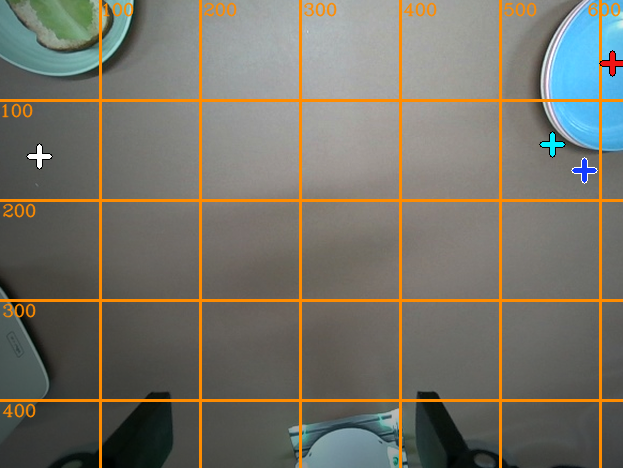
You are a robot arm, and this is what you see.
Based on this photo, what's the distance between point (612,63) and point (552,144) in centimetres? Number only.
11.7

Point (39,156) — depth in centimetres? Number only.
54.6

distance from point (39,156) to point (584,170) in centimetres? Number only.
74.5

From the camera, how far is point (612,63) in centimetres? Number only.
53.1

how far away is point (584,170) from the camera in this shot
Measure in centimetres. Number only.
58.1

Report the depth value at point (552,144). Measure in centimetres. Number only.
56.7

